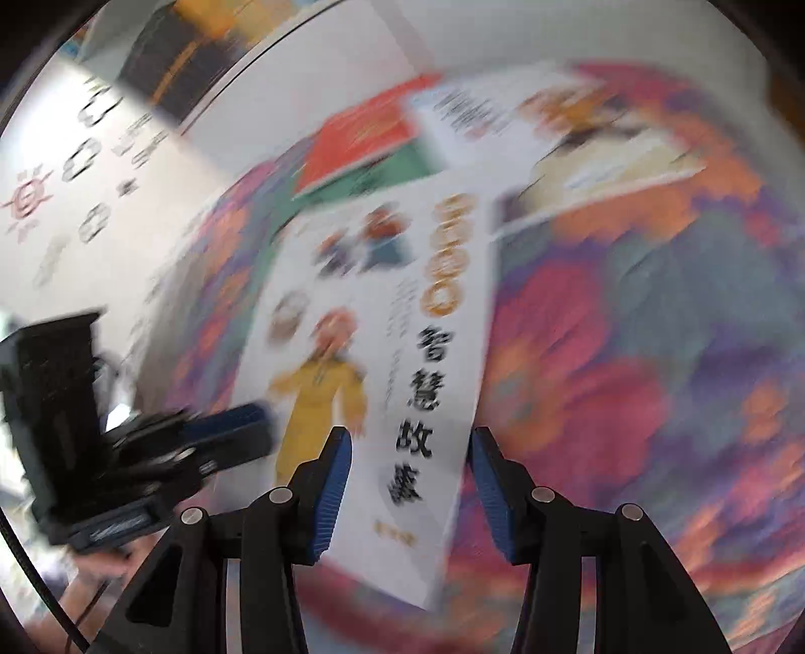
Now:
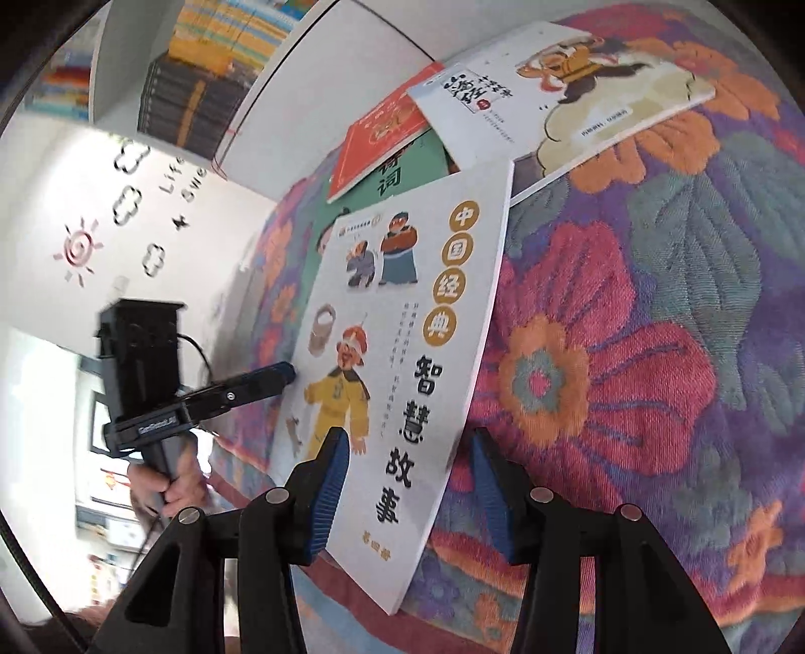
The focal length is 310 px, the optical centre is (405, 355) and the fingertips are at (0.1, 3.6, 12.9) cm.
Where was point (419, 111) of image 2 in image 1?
[403, 125]
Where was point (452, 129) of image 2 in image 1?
[441, 148]
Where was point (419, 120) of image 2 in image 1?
[402, 134]
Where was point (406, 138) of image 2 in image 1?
[387, 148]
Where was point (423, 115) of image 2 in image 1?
[407, 130]
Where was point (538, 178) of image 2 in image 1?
[522, 217]
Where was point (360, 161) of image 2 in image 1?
[335, 161]
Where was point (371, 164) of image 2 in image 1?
[346, 167]
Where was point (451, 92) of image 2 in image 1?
[442, 112]
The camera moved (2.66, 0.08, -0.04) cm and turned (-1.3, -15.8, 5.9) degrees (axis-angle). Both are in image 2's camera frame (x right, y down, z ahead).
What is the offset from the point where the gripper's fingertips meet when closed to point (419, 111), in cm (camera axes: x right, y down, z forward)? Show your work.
Same point in image 1: (403, 125)
Lens distortion: too large to triangulate
Depth ~ 20.6 cm
Right of the camera ~ 1.2 cm
Down from the camera ~ -21.1 cm
From the fingertips = (right, down, depth) - fingertips = (1.2, -21.1, 20.6) - (0.1, 3.6, 12.9) = (1.1, -24.7, 7.7) cm
Would closing now pinch that exact spot? no
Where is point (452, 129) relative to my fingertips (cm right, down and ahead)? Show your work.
Same point in image 1: (441, 148)
Lens distortion: too large to triangulate
Depth ~ 16.4 cm
Right of the camera ~ 3.1 cm
Down from the camera ~ -15.1 cm
From the fingertips = (right, down, depth) - fingertips = (3.1, -15.1, 16.4) - (0.1, 3.6, 12.9) = (3.0, -18.7, 3.5) cm
Would closing now pinch that exact spot? no
